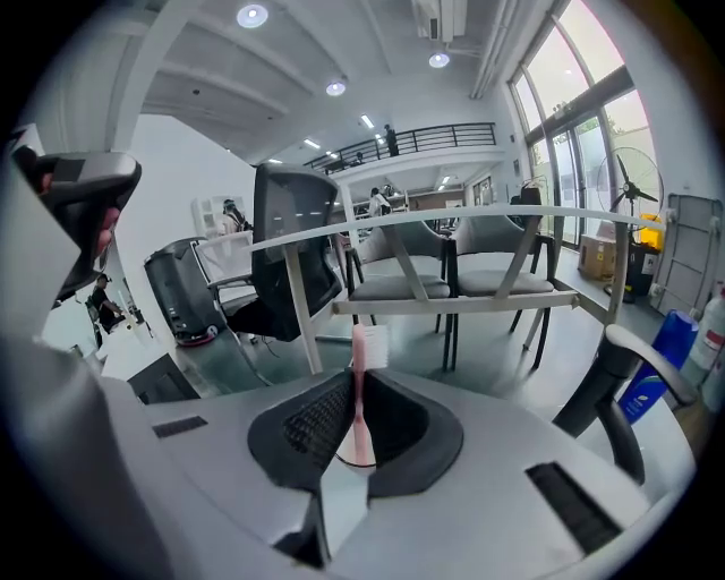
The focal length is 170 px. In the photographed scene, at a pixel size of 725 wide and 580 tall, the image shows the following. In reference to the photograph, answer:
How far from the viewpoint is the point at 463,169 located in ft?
13.099

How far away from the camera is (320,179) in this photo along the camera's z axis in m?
0.582

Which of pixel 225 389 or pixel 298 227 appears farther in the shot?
pixel 225 389

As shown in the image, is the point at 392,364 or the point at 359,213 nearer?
the point at 392,364

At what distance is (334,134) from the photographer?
4.349 metres

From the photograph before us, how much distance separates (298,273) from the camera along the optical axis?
486 mm

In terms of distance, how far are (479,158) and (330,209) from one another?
16.787 feet

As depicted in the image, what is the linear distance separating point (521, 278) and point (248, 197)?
4.202 meters

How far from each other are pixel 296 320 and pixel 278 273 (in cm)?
18.1

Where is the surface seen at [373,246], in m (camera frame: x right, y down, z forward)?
(0.053, -0.211, 0.898)

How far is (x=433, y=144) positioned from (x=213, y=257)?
5.424m

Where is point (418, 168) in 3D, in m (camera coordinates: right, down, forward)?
(1.527, -3.259, 4.061)

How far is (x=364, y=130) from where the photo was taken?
419.7 centimetres

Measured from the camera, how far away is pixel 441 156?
3.690m

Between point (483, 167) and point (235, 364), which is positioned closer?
point (235, 364)

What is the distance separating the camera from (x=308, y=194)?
1.942ft

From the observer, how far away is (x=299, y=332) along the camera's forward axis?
1.961 feet
